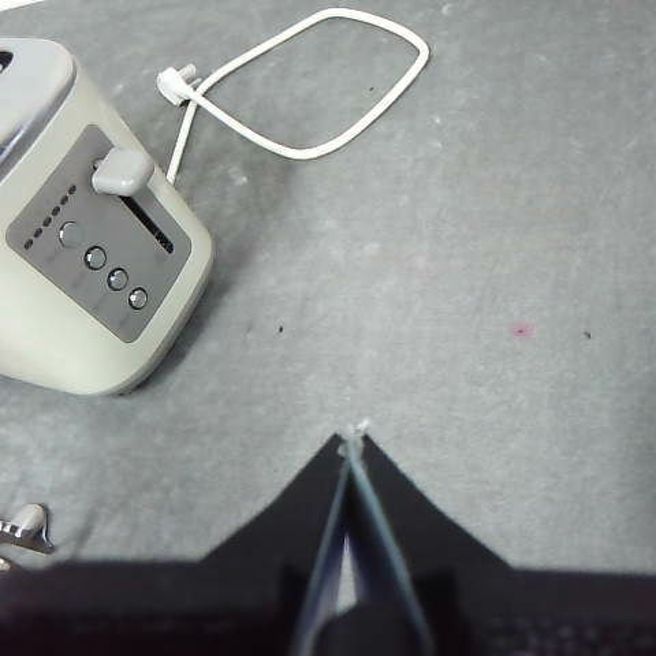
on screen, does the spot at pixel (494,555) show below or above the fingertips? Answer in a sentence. In the shot, the spot at pixel (494,555) is below the fingertips.
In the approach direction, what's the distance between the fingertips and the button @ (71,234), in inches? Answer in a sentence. The forward offset of the button @ (71,234) from the gripper's fingertips along the approach axis is 8.4 inches.
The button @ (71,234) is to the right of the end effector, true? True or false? false
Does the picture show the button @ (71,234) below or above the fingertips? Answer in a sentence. The button @ (71,234) appears above the fingertips in the picture.
